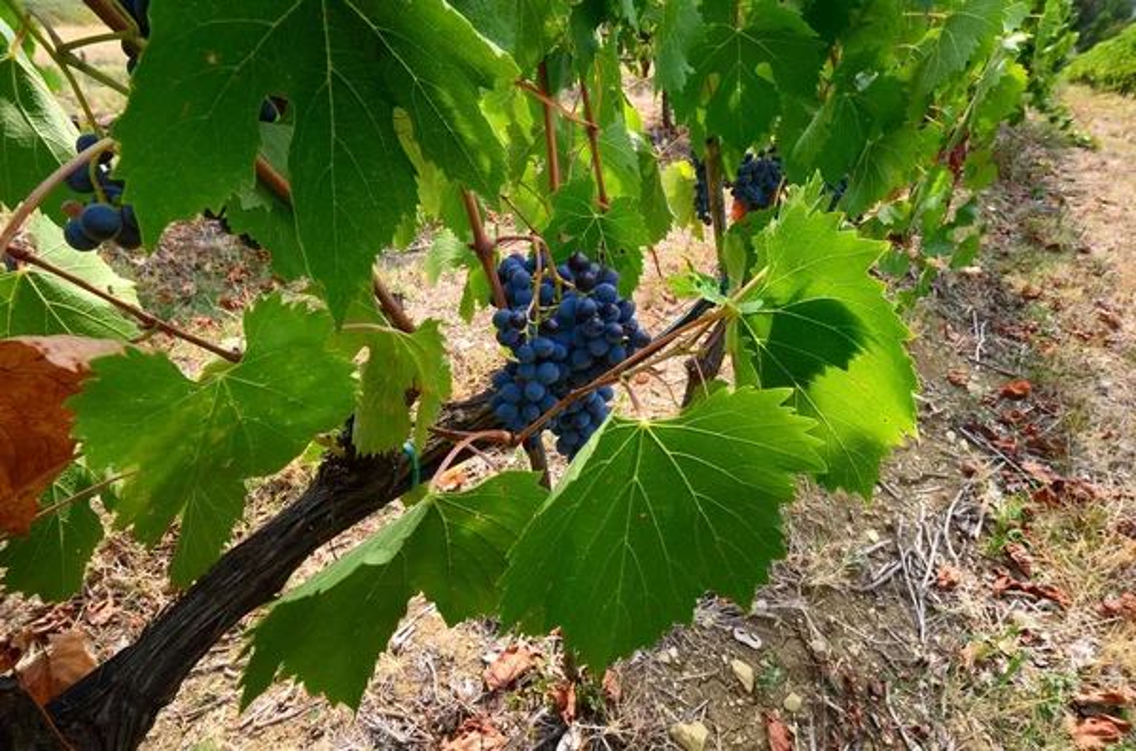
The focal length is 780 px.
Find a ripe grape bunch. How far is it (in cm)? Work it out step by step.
Pixel: (561, 343)
Endpoints: (557, 449), (572, 254)
Size in the image = √((572 − 557)² + (449 − 254)²) = 196 px
Actual size ≈ 14.0 cm
Distance from the camera = focal length × actual size ÷ size in the image = 780 × 14.0 ÷ 196 = 55.7 cm
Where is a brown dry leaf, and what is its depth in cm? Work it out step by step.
Pixel: (57, 666)
Endpoints: (27, 691), (86, 642)
Size in the image = √((86 − 27)² + (691 − 642)²) = 77 px
Actual size ≈ 6.3 cm
Distance from the camera = focal length × actual size ÷ size in the image = 780 × 6.3 ÷ 77 = 63.8 cm
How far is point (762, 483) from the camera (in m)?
0.43
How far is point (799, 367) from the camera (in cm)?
51.1
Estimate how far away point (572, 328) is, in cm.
54.9
